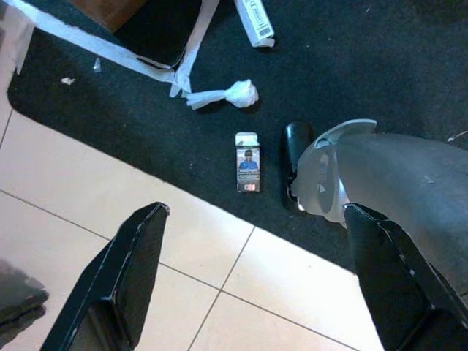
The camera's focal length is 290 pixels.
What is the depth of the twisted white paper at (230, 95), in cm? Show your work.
Actual size ≈ 14.0 cm
Edges: (187, 104), (256, 91)
Apparent size = sqrt((256 - 187)^2 + (104 - 91)^2) = 70 px
Distance = focal length * actual size / apparent size = 290 * 14.0 / 70 = 58.0 cm
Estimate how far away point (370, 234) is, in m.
0.09
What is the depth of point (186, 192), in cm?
63.7
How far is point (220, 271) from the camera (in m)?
0.67
